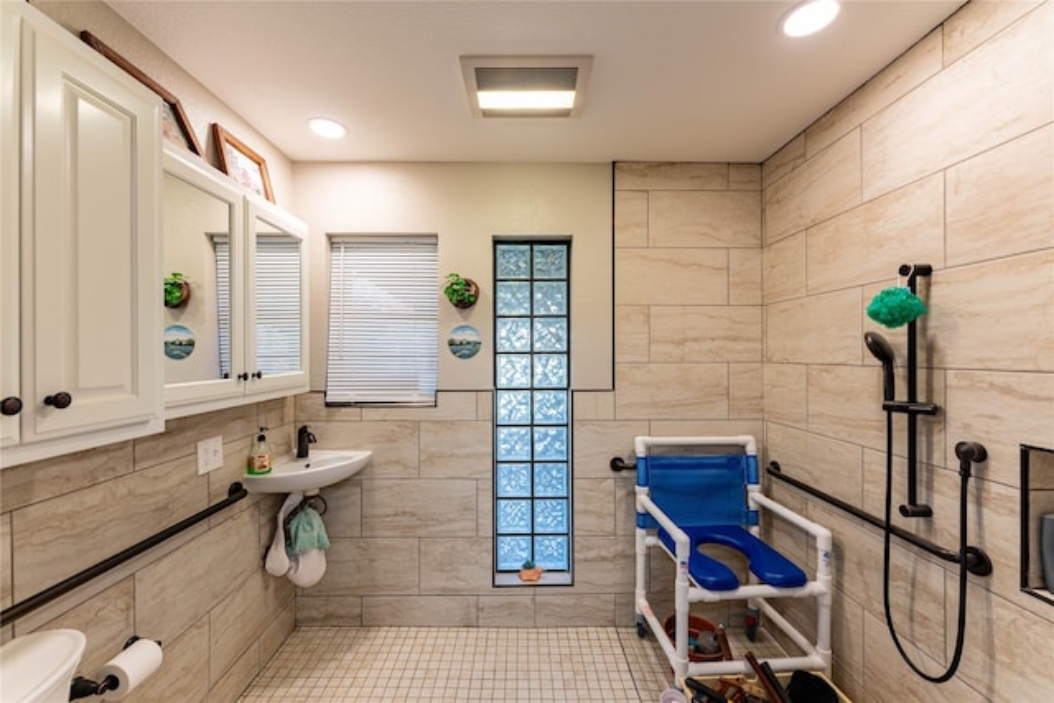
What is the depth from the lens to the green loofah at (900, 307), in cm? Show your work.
Edges: (865, 309), (927, 309)
Real size across the line of sight: about 18.5 cm
Apparent size = 927 - 865 = 62 px
Focal length: about 460 px
Depth = focal length * real size / apparent size = 460 * 18.5 / 62 = 137.3 cm
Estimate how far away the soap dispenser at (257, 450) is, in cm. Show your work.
Edges: (262, 426), (258, 475)
Real size across the line of sight: about 21.2 cm
Apparent size = sqrt((262 - 258)^2 + (475 - 426)^2) = 49 px
Depth = focal length * real size / apparent size = 460 * 21.2 / 49 = 199.0 cm
